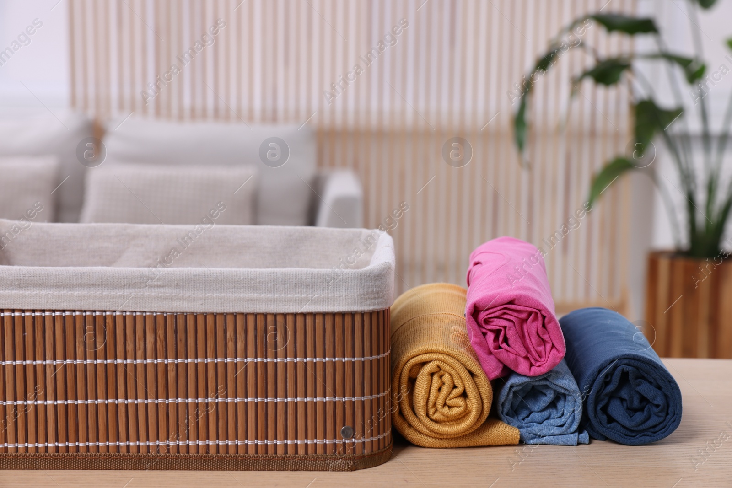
Prompt: Determine the physical width of the rolled dark blue shirt at (619, 379). [centimeters]
Response: The estimated width of the rolled dark blue shirt at (619, 379) is 9.1 cm.

Prompt: How long is the green leaf at (524, 96) in actual size? [centimeters]
Response: Along its longest axis, the green leaf at (524, 96) measures 27.4 cm.

Prompt: I'm curious how long the sofa cushion at (228, 151) is. [centimeters]
Response: Physically, the sofa cushion at (228, 151) is about 53.8 cm in length.

Prompt: Judging by the image, how wide do you think the folded fabric roll at (439, 374) is? [centimeters]
Response: The width of the folded fabric roll at (439, 374) is 9.3 cm.

Prompt: how wide would u say the rolled pink shirt at (512, 310) is
[centimeters]
Response: The span of the rolled pink shirt at (512, 310) from edge to edge is 9.0 cm.

Prompt: hey which is further back, the rolled pink shirt at (512, 310) or the green leaf at (524, 96)
Response: Comparing how far the rolled pink shirt at (512, 310) and the green leaf at (524, 96) are from the camera, the farther is the green leaf.

Prompt: Straight-line distance, the green leaf at (524, 96) to the rolled dark blue shirt at (619, 379)? [centimeters]
Response: The distance separating the green leaf at (524, 96) and the rolled dark blue shirt at (619, 379) is roughly 158.4 cm.

